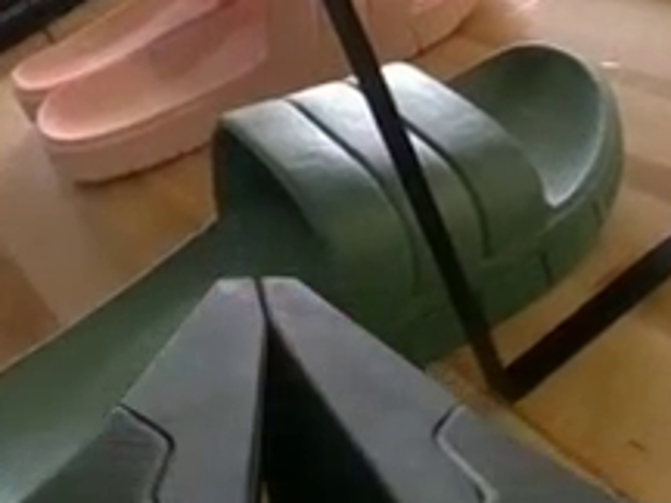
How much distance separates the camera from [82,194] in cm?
48.3

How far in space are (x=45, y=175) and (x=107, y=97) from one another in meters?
0.053

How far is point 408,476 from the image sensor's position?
67 millimetres

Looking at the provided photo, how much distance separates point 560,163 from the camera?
1.024 ft

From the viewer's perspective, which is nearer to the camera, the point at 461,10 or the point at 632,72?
the point at 632,72

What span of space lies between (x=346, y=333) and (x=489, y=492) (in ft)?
0.090

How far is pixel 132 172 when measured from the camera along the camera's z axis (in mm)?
481

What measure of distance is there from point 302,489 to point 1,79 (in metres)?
0.636

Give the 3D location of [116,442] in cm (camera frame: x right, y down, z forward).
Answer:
(-1.5, 1.3, 6.9)

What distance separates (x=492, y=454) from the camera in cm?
7.1

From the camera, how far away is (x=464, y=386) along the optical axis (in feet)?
1.000

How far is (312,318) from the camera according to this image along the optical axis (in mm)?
94

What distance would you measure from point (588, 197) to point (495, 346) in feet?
0.169

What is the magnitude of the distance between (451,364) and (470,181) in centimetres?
6.3

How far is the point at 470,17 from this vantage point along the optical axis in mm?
482

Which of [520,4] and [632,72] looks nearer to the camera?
[632,72]

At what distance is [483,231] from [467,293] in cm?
1.7

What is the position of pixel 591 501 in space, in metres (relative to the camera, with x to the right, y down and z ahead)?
(0.015, 0.015, 0.068)

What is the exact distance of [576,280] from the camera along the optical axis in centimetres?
32.2

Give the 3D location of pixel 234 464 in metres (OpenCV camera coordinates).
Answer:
(-0.007, 0.014, 0.067)
